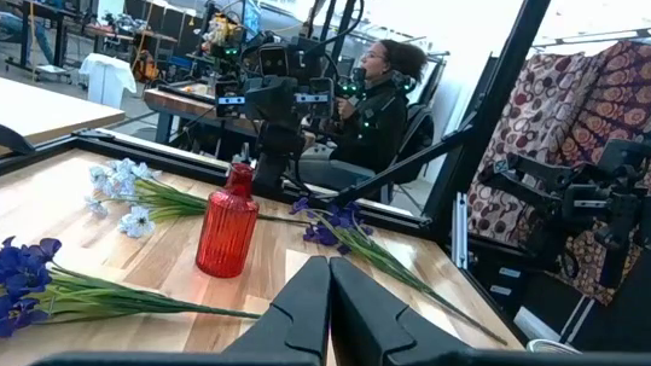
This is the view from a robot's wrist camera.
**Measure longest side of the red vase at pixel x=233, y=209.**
approximately 134 mm

